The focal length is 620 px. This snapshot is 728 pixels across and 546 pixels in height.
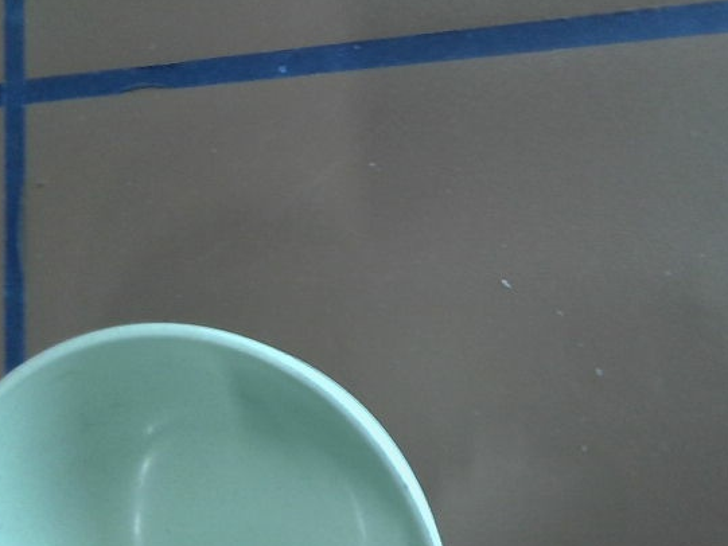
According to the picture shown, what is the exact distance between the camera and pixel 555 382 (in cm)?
20.4

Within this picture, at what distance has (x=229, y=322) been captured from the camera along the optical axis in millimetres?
238

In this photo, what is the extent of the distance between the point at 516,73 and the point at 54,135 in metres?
0.187

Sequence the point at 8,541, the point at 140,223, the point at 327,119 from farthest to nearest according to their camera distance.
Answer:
1. the point at 140,223
2. the point at 327,119
3. the point at 8,541

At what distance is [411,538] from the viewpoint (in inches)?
6.93

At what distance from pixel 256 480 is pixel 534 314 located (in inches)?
4.08

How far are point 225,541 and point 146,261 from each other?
0.111 m

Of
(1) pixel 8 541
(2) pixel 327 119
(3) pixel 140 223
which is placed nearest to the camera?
(1) pixel 8 541

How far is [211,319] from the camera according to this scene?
0.786ft

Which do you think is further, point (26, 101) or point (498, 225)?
point (26, 101)

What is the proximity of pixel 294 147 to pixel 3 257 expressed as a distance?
13.6 centimetres

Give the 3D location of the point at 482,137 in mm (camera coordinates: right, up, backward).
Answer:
(41, 47, -213)

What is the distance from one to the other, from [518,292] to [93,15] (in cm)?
20.3

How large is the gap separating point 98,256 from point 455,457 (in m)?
0.160

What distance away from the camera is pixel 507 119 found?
211 millimetres

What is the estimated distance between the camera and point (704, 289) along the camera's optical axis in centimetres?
19.3

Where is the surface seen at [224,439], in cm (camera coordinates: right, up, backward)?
(-4.2, -5.0, -19.2)

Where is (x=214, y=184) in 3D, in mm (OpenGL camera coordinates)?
(-57, 34, -240)

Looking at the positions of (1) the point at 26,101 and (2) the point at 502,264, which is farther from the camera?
(1) the point at 26,101

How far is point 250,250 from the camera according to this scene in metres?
0.236

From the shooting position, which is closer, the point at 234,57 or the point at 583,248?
the point at 583,248

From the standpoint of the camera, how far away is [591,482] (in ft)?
0.658

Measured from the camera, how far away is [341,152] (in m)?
0.226
